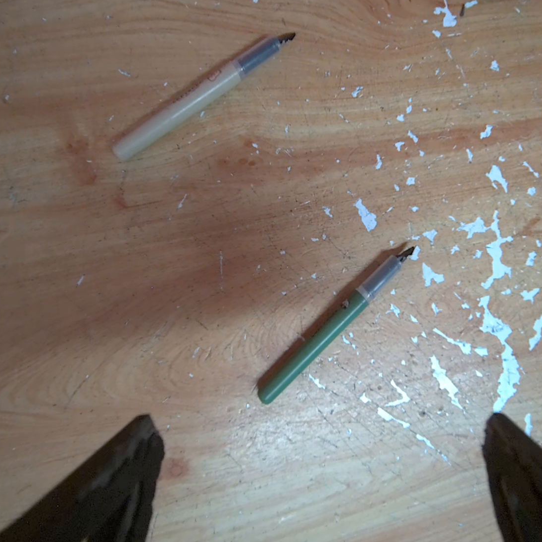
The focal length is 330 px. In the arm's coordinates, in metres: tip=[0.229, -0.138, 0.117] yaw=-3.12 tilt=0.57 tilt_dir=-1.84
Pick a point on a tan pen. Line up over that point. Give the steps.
Tan pen: at (201, 96)
Going straight down, the gripper lands at: (283, 348)
Error right in the image ≈ -0.048 m
Error up in the image ≈ 0.135 m
Image right, in the arm's axes = (cos(yaw), sin(yaw)) = (cos(-3.12), sin(-3.12)) = (-1.000, -0.022)
Image up, in the arm's axes = (-sin(yaw), cos(yaw)) = (0.022, -1.000)
Move = error right · image right + error up · image up = -0.048 · (-1.000, -0.022) + 0.135 · (0.022, -1.000) = (0.051, -0.134) m
New position = tip + move = (0.229, -0.138) + (0.051, -0.134) = (0.280, -0.272) m
Distance to move = √(0.051² + (-0.134)²) = 0.143 m
Already lined up (within 0.02 m)? 0.143 ≥ 0.02, so no
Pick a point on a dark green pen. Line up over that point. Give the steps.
Dark green pen: at (335, 323)
Going straight down, the gripper lands at: (283, 348)
Error right in the image ≈ 0.030 m
Error up in the image ≈ 0.014 m
Image right, in the arm's axes = (cos(yaw), sin(yaw)) = (cos(-3.12), sin(-3.12)) = (-1.000, -0.022)
Image up, in the arm's axes = (-sin(yaw), cos(yaw)) = (0.022, -1.000)
Move = error right · image right + error up · image up = 0.030 · (-1.000, -0.022) + 0.014 · (0.022, -1.000) = (-0.030, -0.015) m
New position = tip + move = (0.229, -0.138) + (-0.030, -0.015) = (0.199, -0.153) m
Distance to move = √((-0.030)² + (-0.015)²) = 0.034 m
Already lined up (within 0.02 m)? 0.034 ≥ 0.02, so no
